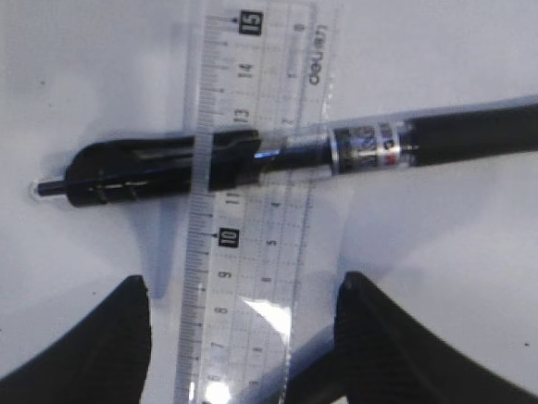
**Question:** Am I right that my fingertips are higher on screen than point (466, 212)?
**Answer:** No.

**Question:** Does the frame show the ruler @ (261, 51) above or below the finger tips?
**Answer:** The ruler @ (261, 51) appears above the finger tips in the frame.

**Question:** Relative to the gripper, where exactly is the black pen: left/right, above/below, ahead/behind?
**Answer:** Move the gripper 0.029m to the left, 0.032m up and 0.005m forward.

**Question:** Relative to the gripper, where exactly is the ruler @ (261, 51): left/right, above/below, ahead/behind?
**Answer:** Move the gripper 0.006m to the right, 0.059m up and 0.010m forward.

